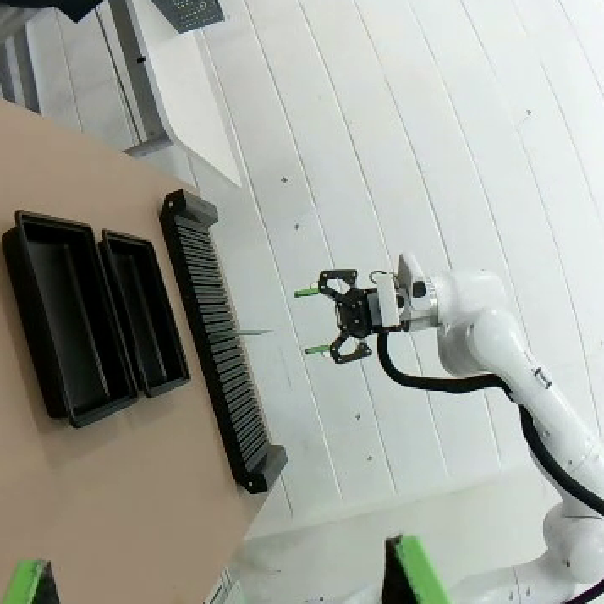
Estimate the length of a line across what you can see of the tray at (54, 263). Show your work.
True span ~ 18.7 cm
Edges: (41, 216), (96, 420)
Apparent span = sqrt((96 - 41)**2 + (420 - 216)**2) = 211 px
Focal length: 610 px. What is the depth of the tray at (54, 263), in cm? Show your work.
Depth = focal length * true span / apparent span = 610 * 18.7 / 211 = 54.1 cm
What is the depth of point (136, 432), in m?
0.650
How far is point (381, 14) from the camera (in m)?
1.912
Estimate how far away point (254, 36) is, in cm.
203.6
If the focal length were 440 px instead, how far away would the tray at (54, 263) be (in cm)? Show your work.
Depth = focal length * true span / apparent span = 440 * 18.7 / 211 = 39.0 cm
